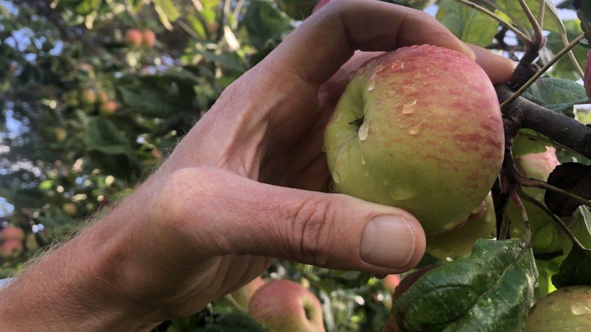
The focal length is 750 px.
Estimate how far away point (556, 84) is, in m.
0.29
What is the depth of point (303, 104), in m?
0.31
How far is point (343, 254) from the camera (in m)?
0.22
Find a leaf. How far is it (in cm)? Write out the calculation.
Pixel: (556, 94)
Edges: (525, 91), (588, 98)
Size in pixels = sqrt((588 - 525)^2 + (98 - 91)^2) = 63 px
Actual size ≈ 2.4 cm
Distance = focal length * actual size / size in pixels = 750 * 2.4 / 63 = 28.6 cm
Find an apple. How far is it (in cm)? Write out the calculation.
Pixel: (417, 135)
Edges: (352, 74), (482, 197)
Size in pixels = sqrt((482 - 352)^2 + (197 - 74)^2) = 179 px
Actual size ≈ 5.5 cm
Distance = focal length * actual size / size in pixels = 750 * 5.5 / 179 = 23.0 cm
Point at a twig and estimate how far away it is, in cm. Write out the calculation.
Pixel: (542, 71)
Edges: (501, 108), (584, 33)
Size in pixels = sqrt((584 - 501)^2 + (108 - 33)^2) = 112 px
Actual size ≈ 3.6 cm
Distance = focal length * actual size / size in pixels = 750 * 3.6 / 112 = 24.1 cm
